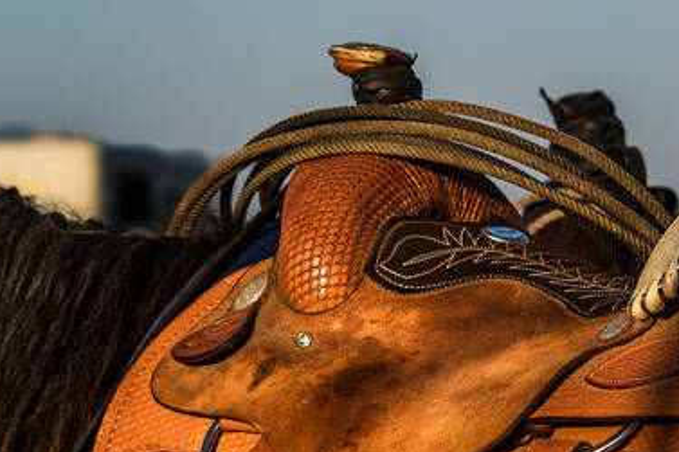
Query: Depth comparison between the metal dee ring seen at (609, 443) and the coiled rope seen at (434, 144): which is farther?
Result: coiled rope
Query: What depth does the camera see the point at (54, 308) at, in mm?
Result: 1677
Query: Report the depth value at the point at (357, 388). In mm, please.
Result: 1465
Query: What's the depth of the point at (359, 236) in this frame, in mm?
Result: 1548
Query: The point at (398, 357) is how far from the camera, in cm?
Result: 148
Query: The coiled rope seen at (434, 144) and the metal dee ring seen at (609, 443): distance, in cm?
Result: 42
